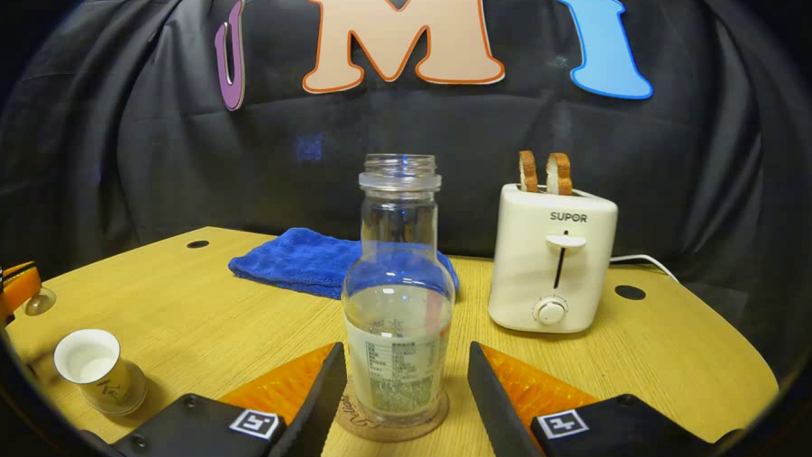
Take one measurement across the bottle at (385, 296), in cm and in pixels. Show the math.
True size ≈ 5.6 cm
Edge pixels: (343, 293), (454, 302)
Size in pixels = sqrt((454 - 343)^2 + (302 - 293)^2) = 111 px
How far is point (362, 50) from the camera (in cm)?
45.3
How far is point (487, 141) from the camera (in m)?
0.467
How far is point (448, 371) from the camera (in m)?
0.239
